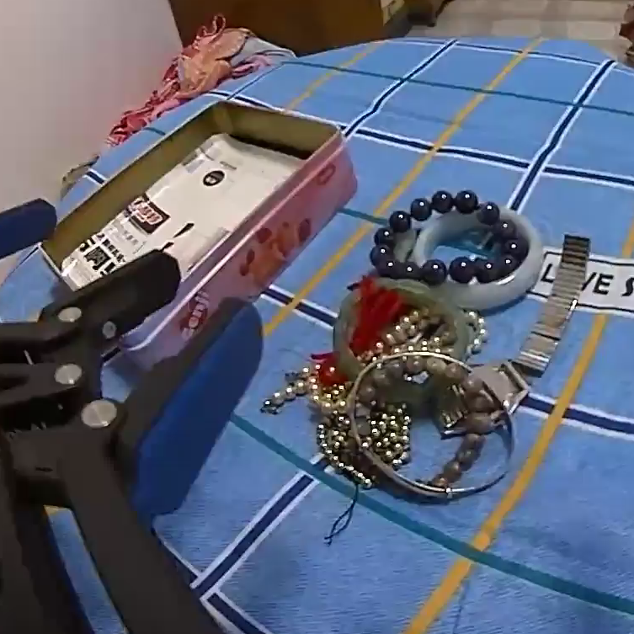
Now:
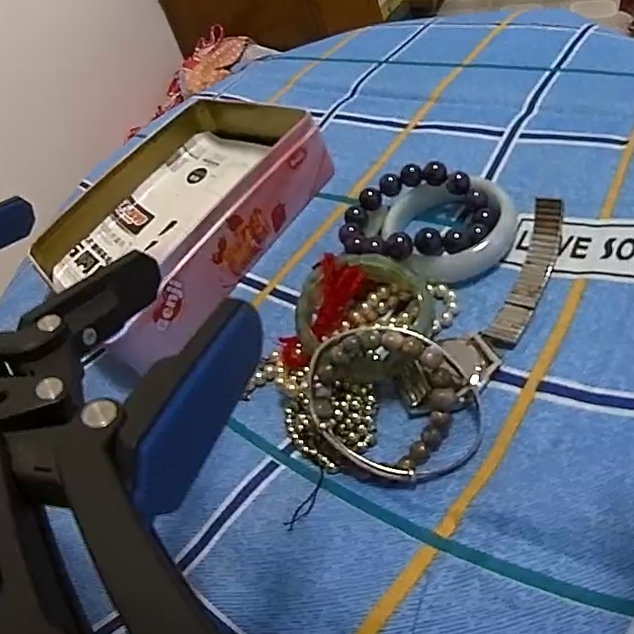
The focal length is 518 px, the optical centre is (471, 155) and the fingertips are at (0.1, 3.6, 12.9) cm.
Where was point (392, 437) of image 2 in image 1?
[426, 455]
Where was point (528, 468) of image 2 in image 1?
[556, 487]
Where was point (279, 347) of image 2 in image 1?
[310, 363]
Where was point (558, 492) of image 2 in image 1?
[585, 510]
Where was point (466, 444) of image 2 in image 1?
[496, 464]
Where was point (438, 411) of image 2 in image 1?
[473, 433]
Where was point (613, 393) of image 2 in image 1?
[633, 421]
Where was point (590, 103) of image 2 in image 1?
[612, 143]
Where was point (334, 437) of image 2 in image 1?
[374, 455]
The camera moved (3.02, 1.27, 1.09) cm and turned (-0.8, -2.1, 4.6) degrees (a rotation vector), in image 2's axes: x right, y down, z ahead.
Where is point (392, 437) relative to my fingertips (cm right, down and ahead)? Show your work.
Same point in image 1: (426, 455)
Lens distortion: too large to triangulate
Depth by eye ~ 18.6 cm
Right of the camera ~ -3.2 cm
Down from the camera ~ 11.4 cm
From the fingertips = (right, down, depth) - fingertips = (-3.2, 11.4, 18.6) - (0.1, 3.6, 12.9) = (-3.3, 7.8, 5.7) cm
Between the fingers? no
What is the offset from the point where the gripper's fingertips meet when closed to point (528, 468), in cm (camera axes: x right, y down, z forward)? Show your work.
Same point in image 1: (556, 487)
Lens distortion: too large to triangulate
Depth by eye ~ 16.2 cm
Right of the camera ~ 2.0 cm
Down from the camera ~ 11.3 cm
From the fingertips = (right, down, depth) - fingertips = (2.0, 11.3, 16.2) - (0.1, 3.6, 12.9) = (1.9, 7.7, 3.3) cm
Between the fingers? no
